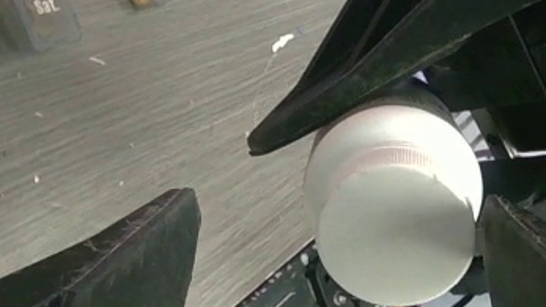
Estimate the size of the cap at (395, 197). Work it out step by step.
Physical size ~ 5.3 cm
Edge pixels: (373, 106), (422, 303)
Size in pixels = sqrt((422 - 373)**2 + (303 - 106)**2) = 203 px
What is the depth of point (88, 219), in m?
0.33
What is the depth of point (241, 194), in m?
0.42
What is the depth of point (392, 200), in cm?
14.7
